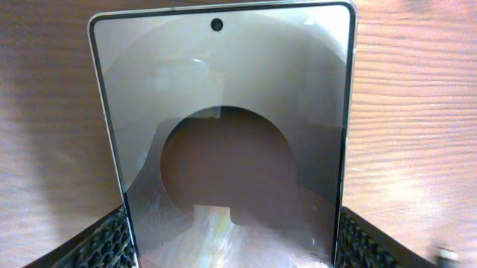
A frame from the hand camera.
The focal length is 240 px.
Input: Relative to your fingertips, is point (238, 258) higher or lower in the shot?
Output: Lower
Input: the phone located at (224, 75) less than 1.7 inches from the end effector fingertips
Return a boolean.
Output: False
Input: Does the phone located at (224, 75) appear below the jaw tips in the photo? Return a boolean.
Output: False
